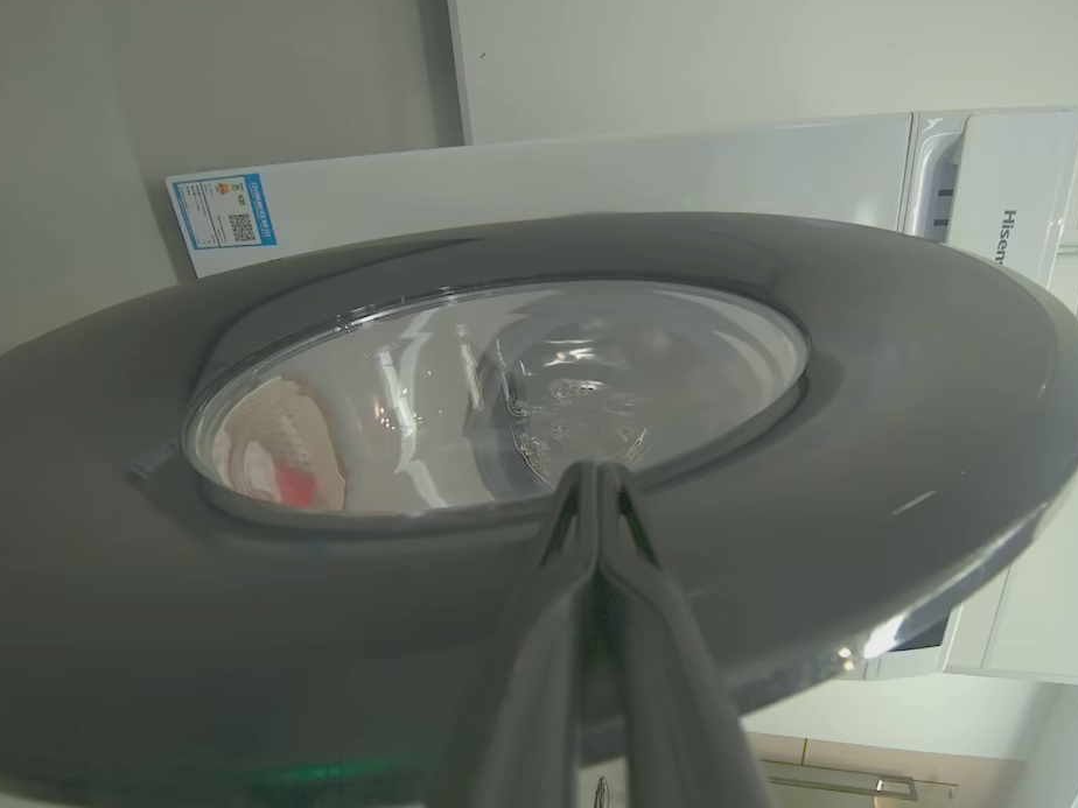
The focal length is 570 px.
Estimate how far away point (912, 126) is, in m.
0.387
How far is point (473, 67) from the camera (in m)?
0.860
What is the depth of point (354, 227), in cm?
49.6
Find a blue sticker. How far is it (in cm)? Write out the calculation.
Position in the image: (222, 203)
Opposite edges: (220, 177), (227, 246)
Span in pixels = sqrt((227 - 220)^2 + (246 - 177)^2) = 69 px
Real span ≈ 6.0 cm
Distance from the camera = focal length * real span / span in pixels = 570 * 6.0 / 69 = 49.6 cm
